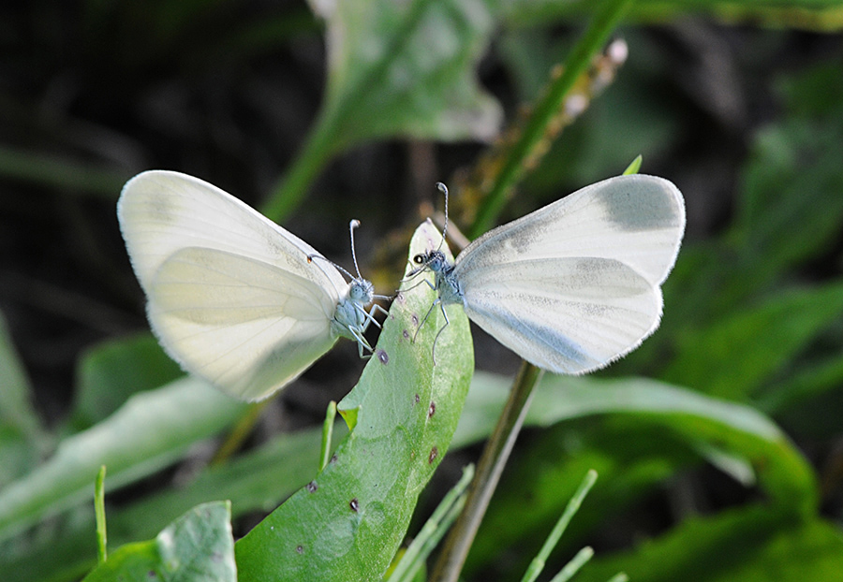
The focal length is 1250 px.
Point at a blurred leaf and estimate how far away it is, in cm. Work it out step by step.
Pixel: (665, 414)
Endpoints: (474, 381), (808, 465)
Size in pixels = sqrt((808 - 474)^2 + (465 - 381)^2) = 344 px
True size ≈ 4.1 cm
Distance from the camera = focal length * true size / size in pixels = 1250 * 4.1 / 344 = 14.9 cm
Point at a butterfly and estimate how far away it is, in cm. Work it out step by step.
Pixel: (569, 274)
Endpoints: (421, 325), (683, 233)
Size in pixels = sqrt((683 - 421)^2 + (325 - 233)^2) = 278 px
True size ≈ 2.4 cm
Distance from the camera = focal length * true size / size in pixels = 1250 * 2.4 / 278 = 10.8 cm
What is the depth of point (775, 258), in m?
0.200
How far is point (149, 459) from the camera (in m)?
0.140
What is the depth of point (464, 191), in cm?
13.4
